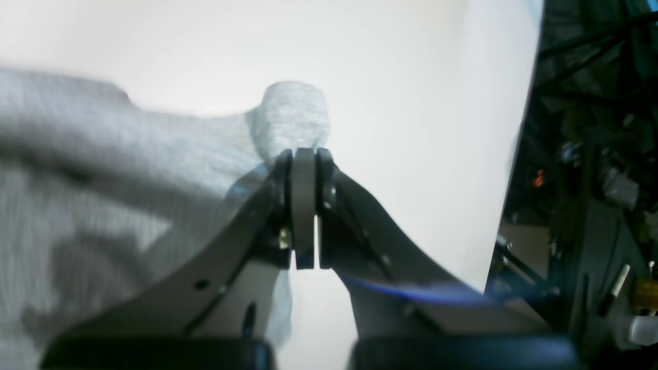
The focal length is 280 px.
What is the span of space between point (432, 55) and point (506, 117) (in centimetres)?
18.7

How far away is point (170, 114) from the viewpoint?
0.709 ft

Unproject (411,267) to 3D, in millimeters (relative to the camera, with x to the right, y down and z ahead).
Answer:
(19, 18, 63)

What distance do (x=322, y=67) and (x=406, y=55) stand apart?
0.415 ft

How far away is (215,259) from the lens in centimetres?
6.5

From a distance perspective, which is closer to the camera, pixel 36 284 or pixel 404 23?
pixel 36 284

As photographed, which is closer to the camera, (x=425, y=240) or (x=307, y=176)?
(x=307, y=176)

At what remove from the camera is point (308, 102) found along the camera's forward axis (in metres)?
0.27

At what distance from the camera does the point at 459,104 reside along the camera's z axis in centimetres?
40.0

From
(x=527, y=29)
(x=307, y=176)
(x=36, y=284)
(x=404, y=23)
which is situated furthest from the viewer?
(x=527, y=29)

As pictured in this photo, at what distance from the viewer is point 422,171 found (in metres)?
0.36

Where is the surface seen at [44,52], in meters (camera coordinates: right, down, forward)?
(-0.186, -0.087, 0.181)

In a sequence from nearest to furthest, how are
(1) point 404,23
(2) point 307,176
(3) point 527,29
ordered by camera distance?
1. (2) point 307,176
2. (1) point 404,23
3. (3) point 527,29

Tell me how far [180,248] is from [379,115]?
0.24 metres

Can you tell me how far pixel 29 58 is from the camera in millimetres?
177

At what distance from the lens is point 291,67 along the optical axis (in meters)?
0.27

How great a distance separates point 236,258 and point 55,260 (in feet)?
0.66

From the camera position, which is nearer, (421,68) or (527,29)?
(421,68)

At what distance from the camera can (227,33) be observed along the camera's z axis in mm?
241

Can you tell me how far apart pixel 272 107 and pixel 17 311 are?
0.729 feet

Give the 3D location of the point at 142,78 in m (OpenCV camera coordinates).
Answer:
(-0.138, -0.080, 0.208)

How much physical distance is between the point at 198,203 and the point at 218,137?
5.5cm

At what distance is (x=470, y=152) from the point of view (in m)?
0.41
